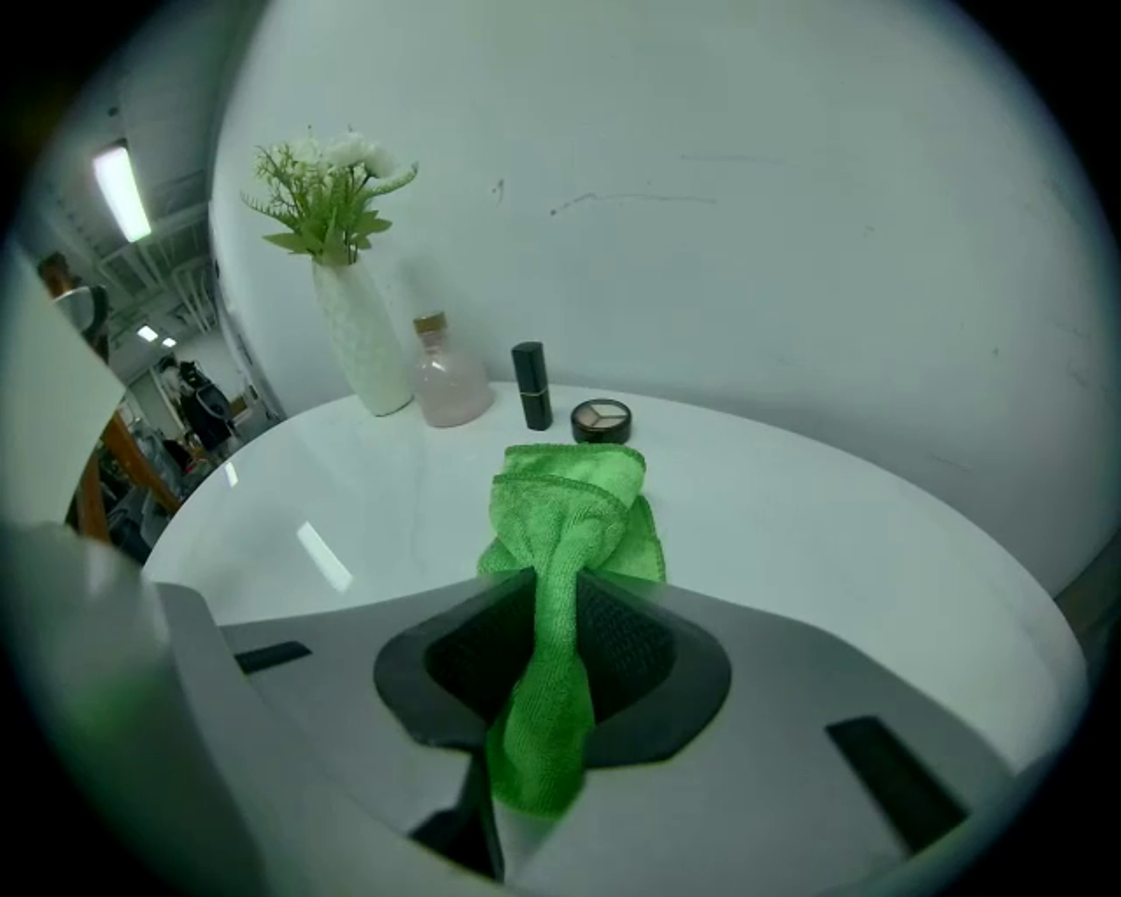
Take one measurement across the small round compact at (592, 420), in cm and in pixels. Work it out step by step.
Real span ≈ 4.8 cm
Edge pixels: (570, 419), (631, 422)
Span in pixels = √((631 - 570)² + (422 - 419)²) = 61 px
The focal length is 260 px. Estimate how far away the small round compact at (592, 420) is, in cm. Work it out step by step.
Depth = focal length · real span / span in pixels = 260 · 4.8 / 61 = 20.5 cm
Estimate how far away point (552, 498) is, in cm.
12.0
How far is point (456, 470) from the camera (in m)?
0.204
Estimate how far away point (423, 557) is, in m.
0.144
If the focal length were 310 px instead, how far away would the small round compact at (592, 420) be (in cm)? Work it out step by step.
Depth = focal length · real span / span in pixels = 310 · 4.8 / 61 = 24.4 cm
